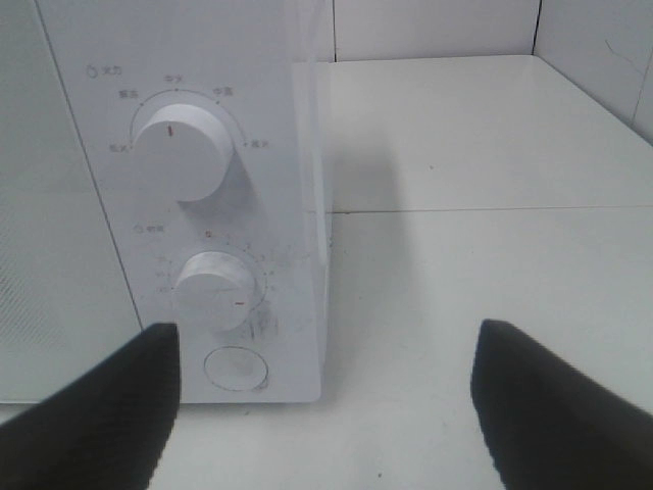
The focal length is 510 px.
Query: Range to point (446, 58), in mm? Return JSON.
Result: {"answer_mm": 1025}
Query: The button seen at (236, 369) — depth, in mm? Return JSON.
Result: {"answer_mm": 287}
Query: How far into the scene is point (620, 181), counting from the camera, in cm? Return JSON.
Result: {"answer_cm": 56.4}
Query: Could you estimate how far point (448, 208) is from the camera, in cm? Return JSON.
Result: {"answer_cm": 52.5}
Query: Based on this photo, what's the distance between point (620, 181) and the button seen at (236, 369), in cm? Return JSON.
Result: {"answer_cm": 48.2}
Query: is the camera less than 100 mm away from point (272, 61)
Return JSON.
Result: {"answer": false}
